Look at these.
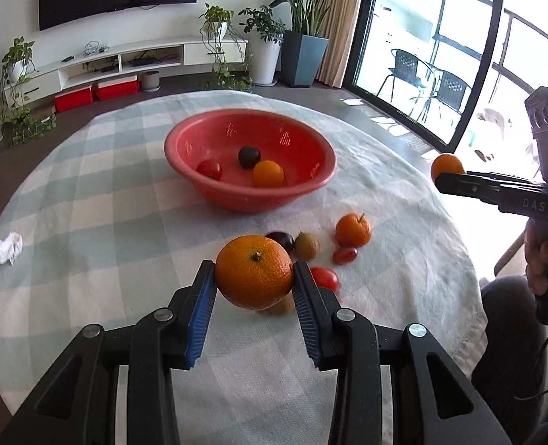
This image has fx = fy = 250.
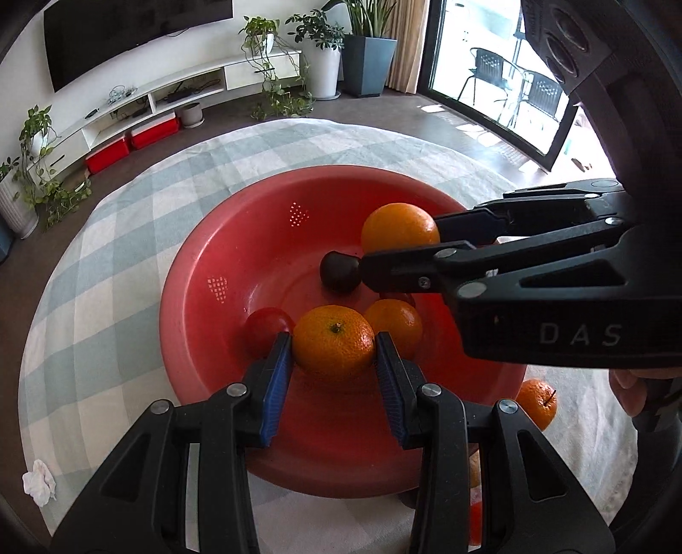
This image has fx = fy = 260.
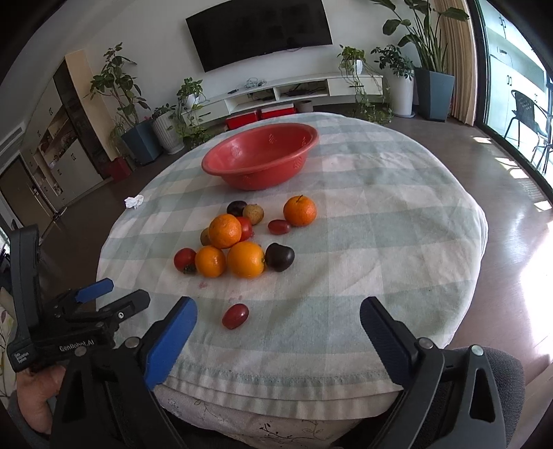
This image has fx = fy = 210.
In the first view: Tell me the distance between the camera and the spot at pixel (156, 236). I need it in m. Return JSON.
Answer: {"result_m": 0.228}
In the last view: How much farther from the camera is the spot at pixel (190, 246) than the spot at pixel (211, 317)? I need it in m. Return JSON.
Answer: {"result_m": 0.080}
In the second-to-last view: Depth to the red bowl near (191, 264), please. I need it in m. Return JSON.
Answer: {"result_m": 0.128}
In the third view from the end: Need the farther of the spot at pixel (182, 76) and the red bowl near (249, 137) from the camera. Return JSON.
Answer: {"result": "spot at pixel (182, 76)"}
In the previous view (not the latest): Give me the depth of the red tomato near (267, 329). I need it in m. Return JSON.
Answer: {"result_m": 0.138}
